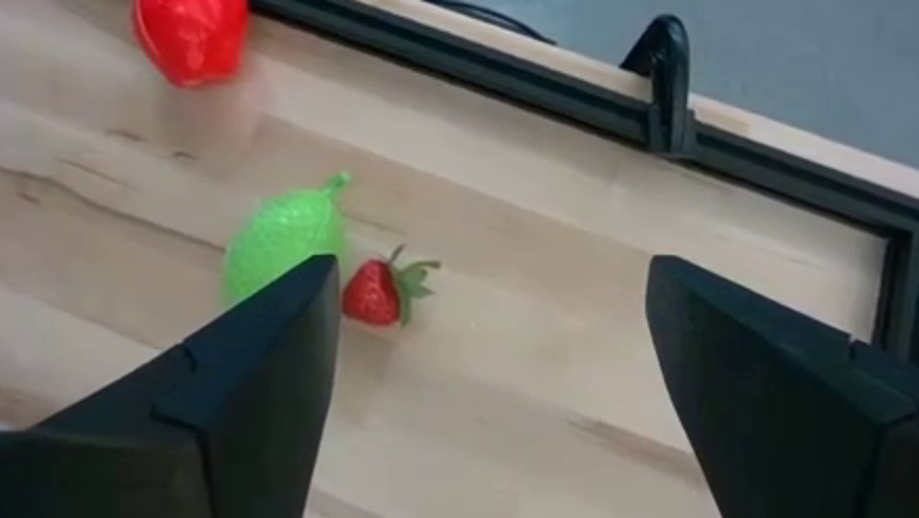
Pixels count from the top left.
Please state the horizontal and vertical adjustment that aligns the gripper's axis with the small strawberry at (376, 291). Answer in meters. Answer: 0.044 meters left, 0.109 meters down
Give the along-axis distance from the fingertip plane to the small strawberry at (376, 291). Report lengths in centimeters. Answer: 18.2 centimeters
